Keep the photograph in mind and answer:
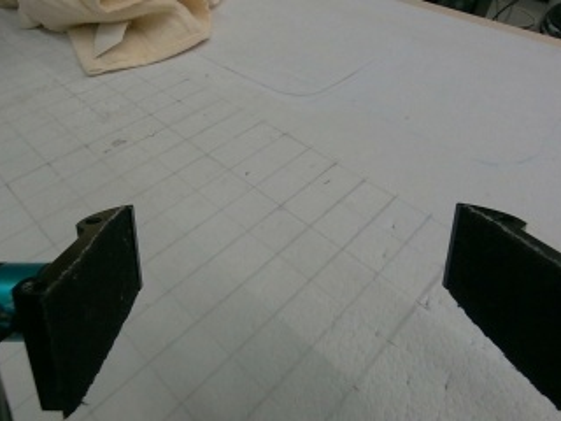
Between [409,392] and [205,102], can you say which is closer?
[409,392]

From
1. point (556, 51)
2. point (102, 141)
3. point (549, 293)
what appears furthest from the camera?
point (556, 51)

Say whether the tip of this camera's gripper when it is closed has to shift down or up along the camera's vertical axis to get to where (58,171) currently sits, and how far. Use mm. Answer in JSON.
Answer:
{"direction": "up", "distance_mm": 29}

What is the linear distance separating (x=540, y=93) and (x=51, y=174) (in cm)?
32.9

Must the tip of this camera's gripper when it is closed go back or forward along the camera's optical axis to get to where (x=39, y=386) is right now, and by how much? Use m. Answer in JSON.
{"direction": "back", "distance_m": 0.051}

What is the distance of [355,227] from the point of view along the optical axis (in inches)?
7.46

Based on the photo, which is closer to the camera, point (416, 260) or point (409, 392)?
point (409, 392)

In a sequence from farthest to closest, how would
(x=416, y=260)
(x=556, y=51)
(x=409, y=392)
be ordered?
(x=556, y=51) > (x=416, y=260) > (x=409, y=392)

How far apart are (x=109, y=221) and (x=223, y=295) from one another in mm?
83

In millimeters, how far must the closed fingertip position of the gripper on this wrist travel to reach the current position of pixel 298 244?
68

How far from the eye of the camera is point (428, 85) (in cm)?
28.7

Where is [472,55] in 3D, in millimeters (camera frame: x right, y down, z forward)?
(156, -127, 323)

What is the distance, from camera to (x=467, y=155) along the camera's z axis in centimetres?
23.3

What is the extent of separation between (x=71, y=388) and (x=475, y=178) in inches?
8.58

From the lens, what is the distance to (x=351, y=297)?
16.3 cm

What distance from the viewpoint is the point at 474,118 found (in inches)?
10.24

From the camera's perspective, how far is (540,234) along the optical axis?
19.2 cm

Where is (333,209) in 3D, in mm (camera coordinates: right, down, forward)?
(27, 0, 197)

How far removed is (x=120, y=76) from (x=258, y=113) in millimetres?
113

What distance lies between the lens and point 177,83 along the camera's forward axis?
27.2cm

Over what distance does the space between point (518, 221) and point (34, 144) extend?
0.244 meters

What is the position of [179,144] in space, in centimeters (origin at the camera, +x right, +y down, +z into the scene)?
(-6.1, -3.9, 22.4)

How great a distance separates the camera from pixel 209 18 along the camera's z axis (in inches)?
12.95

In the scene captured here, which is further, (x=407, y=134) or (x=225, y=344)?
(x=407, y=134)

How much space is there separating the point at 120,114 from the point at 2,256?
0.117m

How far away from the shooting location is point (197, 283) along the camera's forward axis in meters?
0.162

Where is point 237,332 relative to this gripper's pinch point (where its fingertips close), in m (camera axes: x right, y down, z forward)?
(-0.017, 0.041, 0.036)
